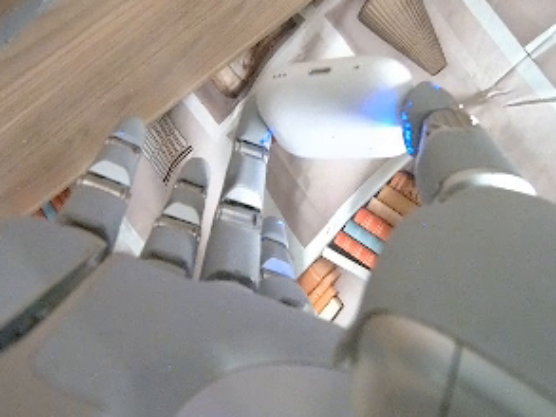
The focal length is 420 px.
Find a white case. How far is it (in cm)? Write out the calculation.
Position in the image: (334, 107)
Endpoints: (336, 57), (336, 160)
Apparent size = 160 - 57 = 103 px
True size ≈ 3.5 cm
Depth = focal length * true size / apparent size = 420 * 3.5 / 103 = 14.3 cm
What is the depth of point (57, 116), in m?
0.456
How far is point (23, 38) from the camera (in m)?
0.349
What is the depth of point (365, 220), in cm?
52.5
